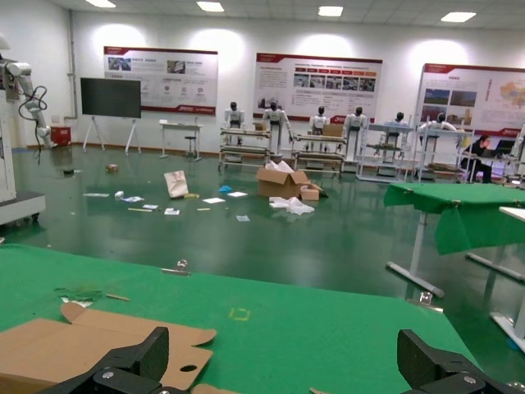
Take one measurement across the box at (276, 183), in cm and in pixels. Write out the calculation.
True size ~ 60.6 cm
Edge pixels: (259, 182), (300, 185)
Apparent size = sqrt((300 - 259)**2 + (185 - 182)**2) = 41 px
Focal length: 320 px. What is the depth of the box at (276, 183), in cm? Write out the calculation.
Distance = focal length * true size / apparent size = 320 * 60.6 / 41 = 473.0 cm
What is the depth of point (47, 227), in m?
3.063
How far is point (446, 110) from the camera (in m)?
6.351
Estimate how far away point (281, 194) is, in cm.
454.9
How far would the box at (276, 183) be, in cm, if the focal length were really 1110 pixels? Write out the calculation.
Distance = focal length * true size / apparent size = 1110 * 60.6 / 41 = 1640.6 cm
